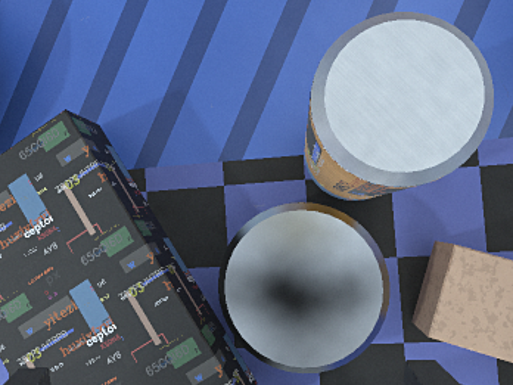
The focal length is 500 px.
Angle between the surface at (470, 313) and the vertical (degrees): 90
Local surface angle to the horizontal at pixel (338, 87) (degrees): 0
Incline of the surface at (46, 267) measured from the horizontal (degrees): 0
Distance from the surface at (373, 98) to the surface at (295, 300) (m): 0.127
